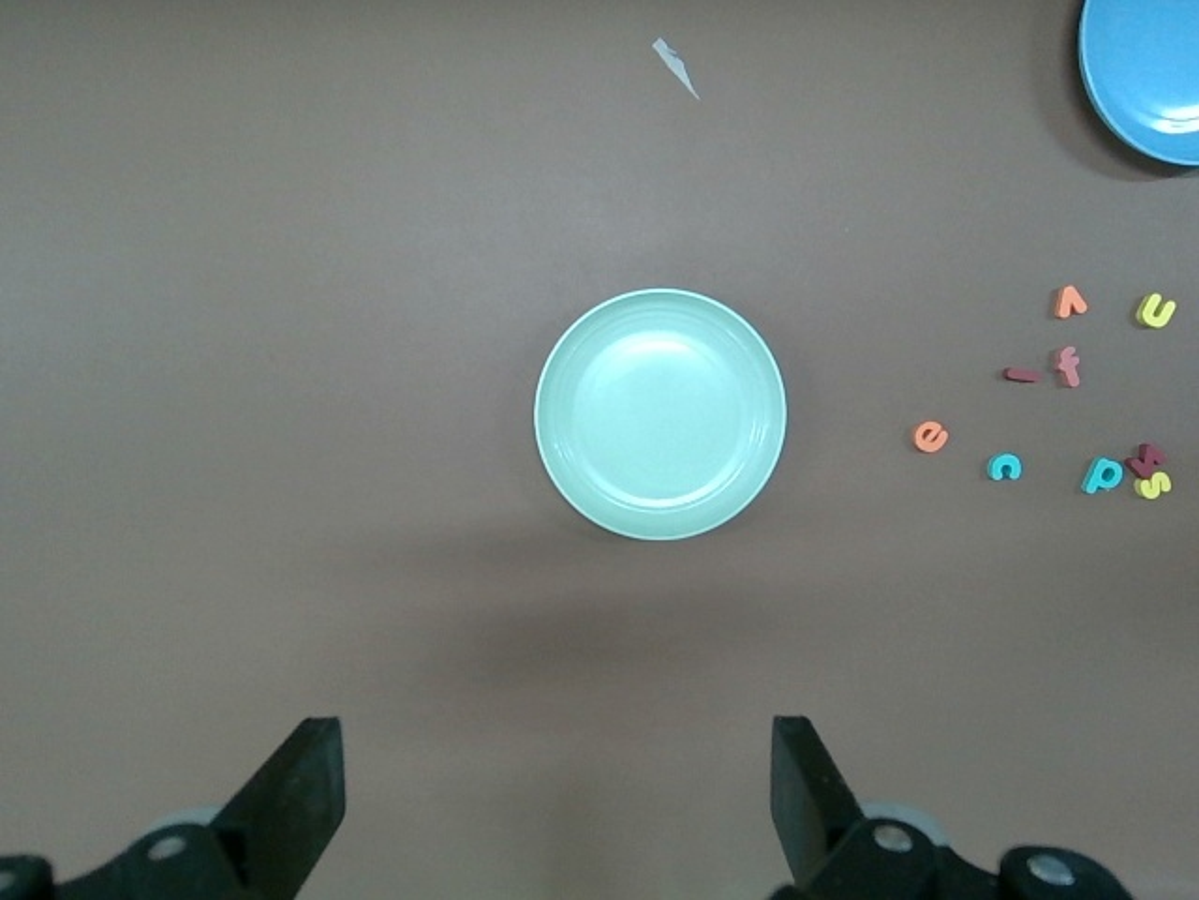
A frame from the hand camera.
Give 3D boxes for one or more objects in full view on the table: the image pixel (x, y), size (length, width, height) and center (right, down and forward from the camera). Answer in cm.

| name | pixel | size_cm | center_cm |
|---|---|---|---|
| mint green plate | [660, 413] | [19.4, 19.1, 2.0] | [4.9, -2.7, 58.4] |

